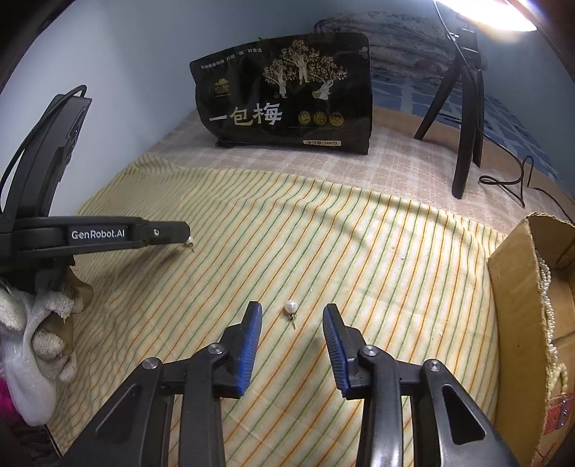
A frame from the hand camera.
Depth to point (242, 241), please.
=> 186mm
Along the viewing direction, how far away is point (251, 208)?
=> 205mm
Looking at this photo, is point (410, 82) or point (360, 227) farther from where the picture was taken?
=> point (410, 82)
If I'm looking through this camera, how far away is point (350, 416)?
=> 100mm
